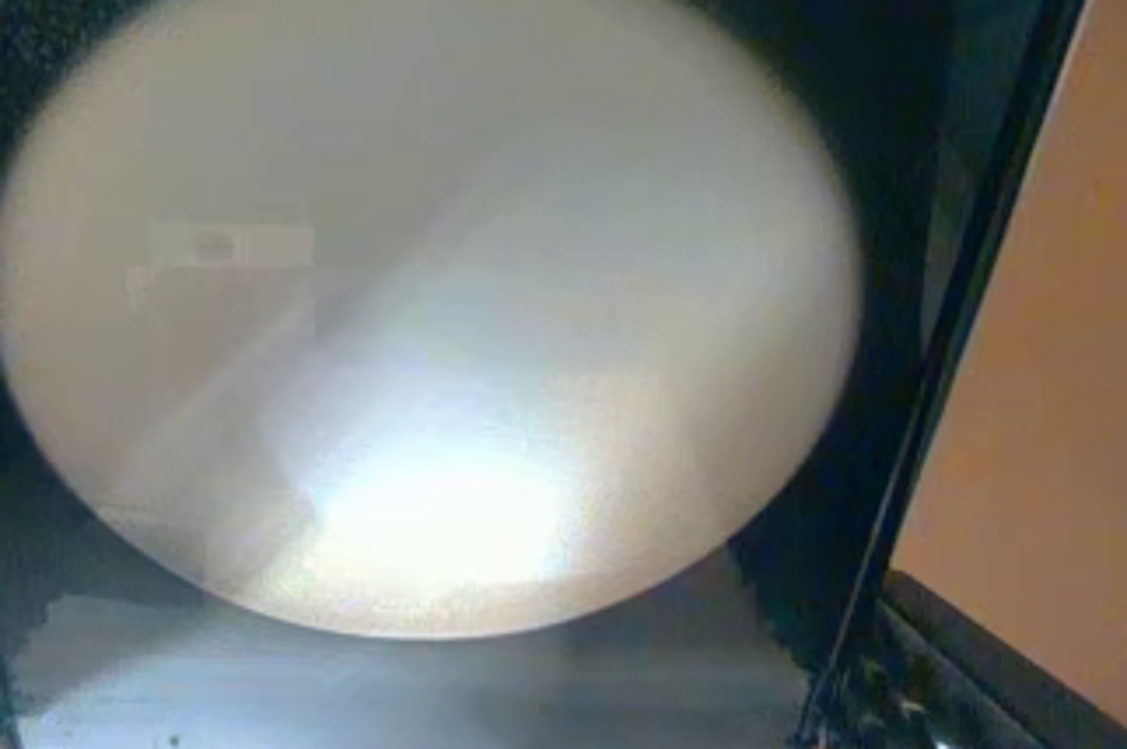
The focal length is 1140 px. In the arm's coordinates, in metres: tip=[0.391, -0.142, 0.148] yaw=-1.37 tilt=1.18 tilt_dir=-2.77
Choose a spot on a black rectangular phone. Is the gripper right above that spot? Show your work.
Black rectangular phone: pixel (428, 295)
Going straight down, the gripper lands at: (417, 624)
Offset right in the picture ≈ 0.012 m
Offset up in the picture ≈ 0.023 m
Picture right, in the arm's axes = (cos(yaw), sin(yaw)) = (cos(-1.37), sin(-1.37)) = (0.199, -0.980)
Picture up, in the arm's axes = (-sin(yaw), cos(yaw)) = (0.980, 0.199)
Move = offset right · picture right + offset up · picture up = 0.012 · (0.199, -0.980) + 0.023 · (0.980, 0.199) = (0.025, -0.007) m
Target = tip + move = (0.391, -0.142) + (0.025, -0.007) = (0.416, -0.149) m
Distance to move = √(0.025² + (-0.007)²) = 0.026 m
Lined up (within 0.02 m)? 0.026 ≥ 0.02, so no
